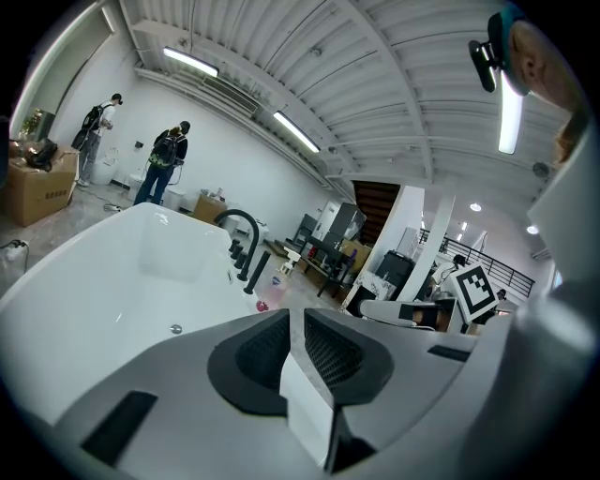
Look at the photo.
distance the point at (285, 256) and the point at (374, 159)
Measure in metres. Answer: I get 3.03 meters.
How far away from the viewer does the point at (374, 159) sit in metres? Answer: The point at (374, 159) sits about 2.48 meters away.
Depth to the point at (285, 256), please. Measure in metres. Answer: Estimated at 3.60 meters.
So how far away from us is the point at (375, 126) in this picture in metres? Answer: 1.68 meters from the camera.
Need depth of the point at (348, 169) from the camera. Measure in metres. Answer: 3.19 meters or so.
